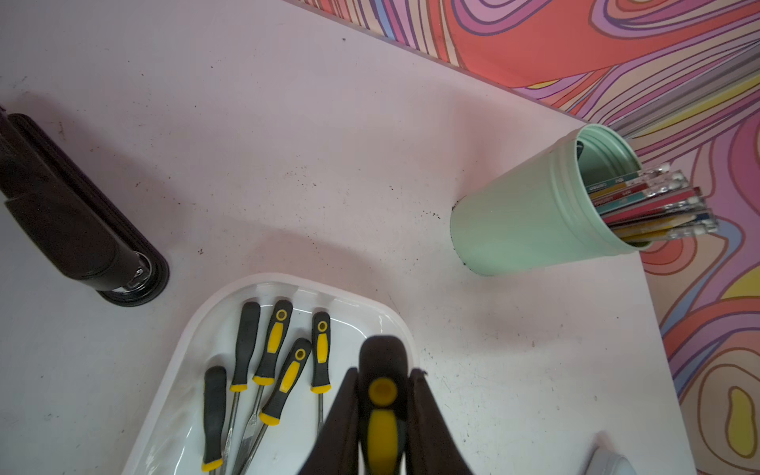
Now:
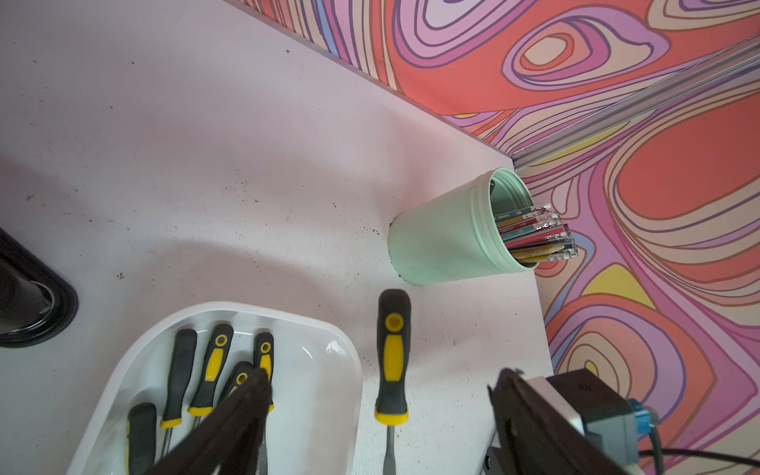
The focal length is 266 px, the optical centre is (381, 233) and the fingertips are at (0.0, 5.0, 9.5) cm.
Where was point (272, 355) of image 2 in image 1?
[328, 334]
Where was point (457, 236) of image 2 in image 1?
[535, 213]
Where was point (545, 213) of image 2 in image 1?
[661, 175]
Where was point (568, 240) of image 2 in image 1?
[702, 208]
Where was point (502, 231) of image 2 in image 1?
[597, 203]
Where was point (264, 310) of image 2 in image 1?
[319, 286]
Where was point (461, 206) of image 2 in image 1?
[538, 175]
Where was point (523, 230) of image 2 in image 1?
[627, 199]
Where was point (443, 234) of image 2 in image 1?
[517, 212]
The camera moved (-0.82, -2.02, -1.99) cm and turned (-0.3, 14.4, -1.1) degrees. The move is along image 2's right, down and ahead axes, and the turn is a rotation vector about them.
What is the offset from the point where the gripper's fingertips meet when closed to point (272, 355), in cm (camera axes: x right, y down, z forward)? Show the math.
In image 1: (328, 334)
Lens distortion: small
Without the rotation = (328, 334) rotated by (0.3, -14.4, 1.1) degrees = (251, 340)
Disparity in x = 251 - 272 = -21 px
Pixels from centre = 251 - 381 = -130 px
Depth = (focal length * move right - pixels from centre * move ahead) / disparity = (266 * (-0.82) - (-130) * (-1.99)) / (-21) = (-218.12 - 258.7) / (-21) = -476.82 / (-21) = 22.7 cm
Right of the camera: about -9.3 cm
Down from the camera: about 9.7 cm
From the fingertips = (right, down, depth) - fingertips = (-9.3, 9.7, 22.7) - (0.0, 5.0, 9.5) = (-9.3, 4.7, 13.2) cm
If I closed now, would that point be between the fingertips? no
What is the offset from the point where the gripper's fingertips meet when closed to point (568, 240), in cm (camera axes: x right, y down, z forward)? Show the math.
In image 1: (702, 208)
Lens distortion: small, but non-square pixels can throw off triangulation
Depth: about 25.9 cm
Right of the camera = (x - centre x) * depth / focal length = (568 - 381) * 25.9 / 266 = 18.2 cm
Down from the camera = (y - centre y) * depth / focal length = (240 - 233) * 25.9 / 266 = 0.7 cm
From the fingertips = (right, down, depth) - fingertips = (18.2, 0.7, 25.9) - (0.0, 5.0, 9.5) = (18.2, -4.3, 16.4) cm
If I closed now, would that point be between the fingertips? no
